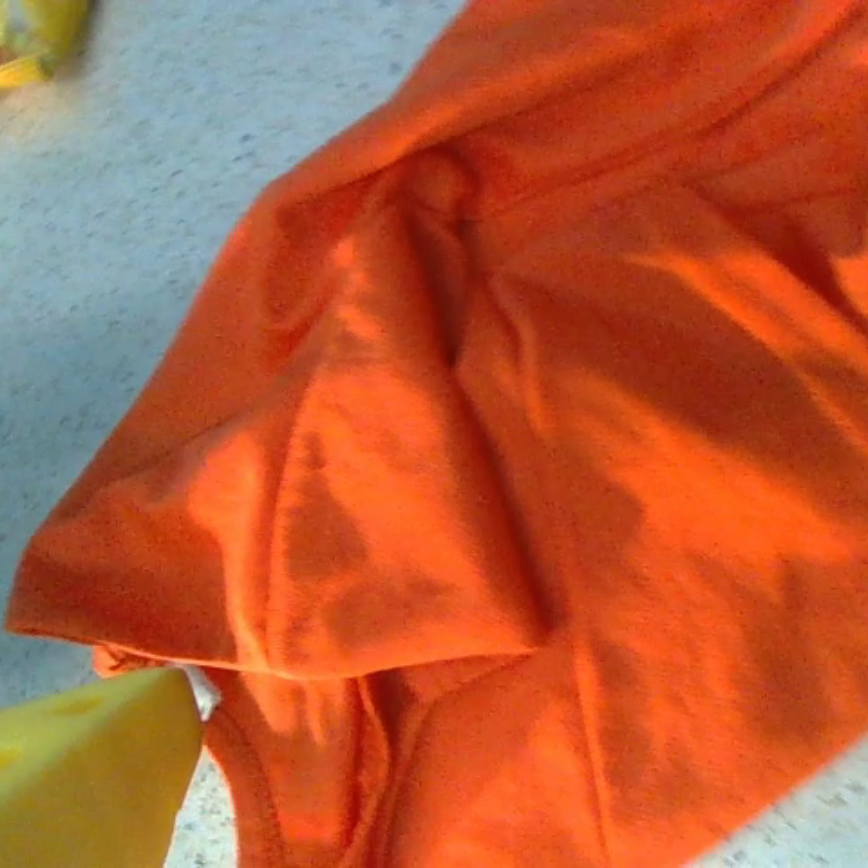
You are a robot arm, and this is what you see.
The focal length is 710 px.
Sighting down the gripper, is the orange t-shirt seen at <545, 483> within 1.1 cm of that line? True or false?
False
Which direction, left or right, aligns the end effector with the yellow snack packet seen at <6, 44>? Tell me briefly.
My answer: left.
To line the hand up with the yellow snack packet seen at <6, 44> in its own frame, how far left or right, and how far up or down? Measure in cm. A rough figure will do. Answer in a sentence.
It's 26 cm to the left and 9 cm up in the gripper's frame.
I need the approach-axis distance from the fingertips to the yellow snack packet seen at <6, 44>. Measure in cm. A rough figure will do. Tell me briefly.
32 cm in the pointing direction.
